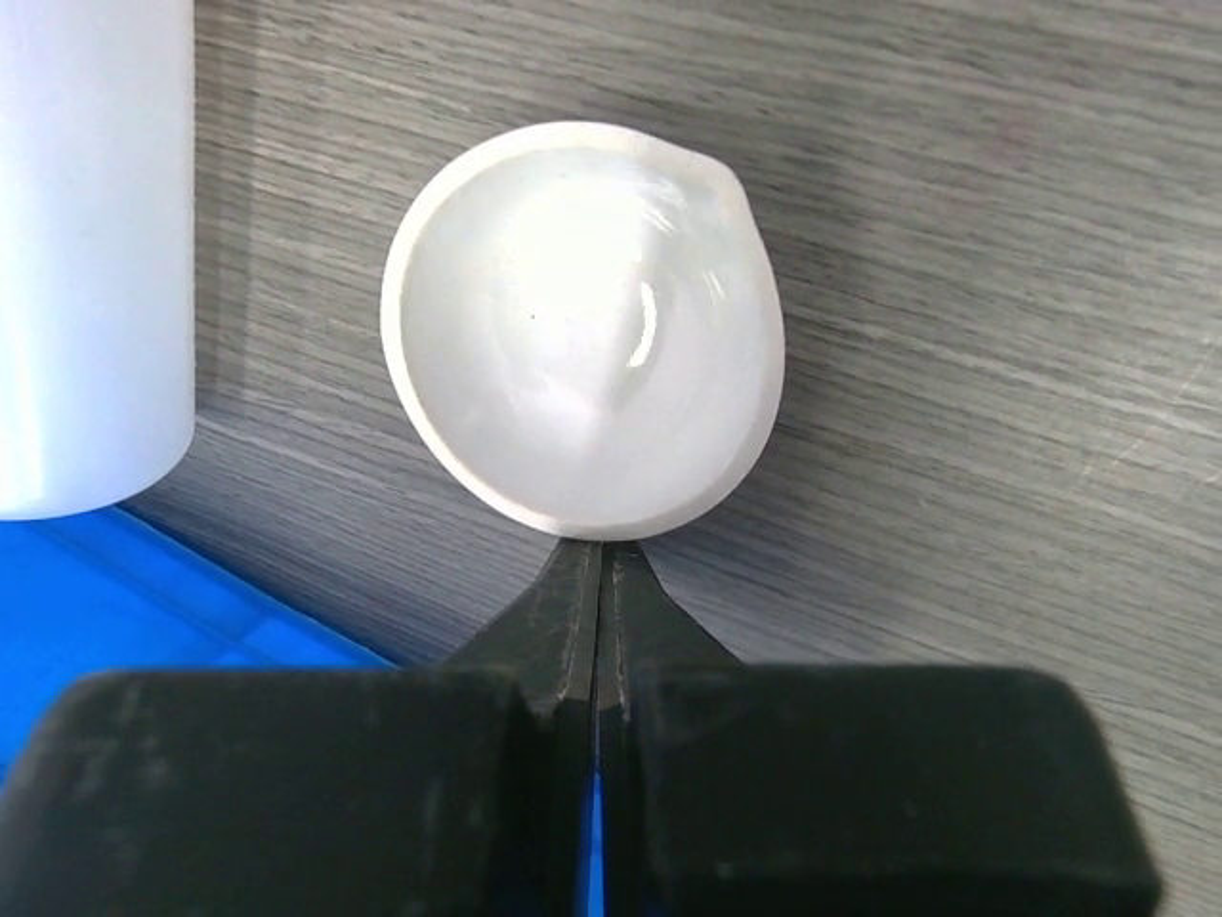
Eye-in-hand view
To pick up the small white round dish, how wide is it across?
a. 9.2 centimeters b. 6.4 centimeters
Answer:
b
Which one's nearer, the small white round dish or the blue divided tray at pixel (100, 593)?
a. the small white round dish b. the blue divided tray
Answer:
a
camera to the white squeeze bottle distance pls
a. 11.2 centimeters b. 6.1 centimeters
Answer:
a
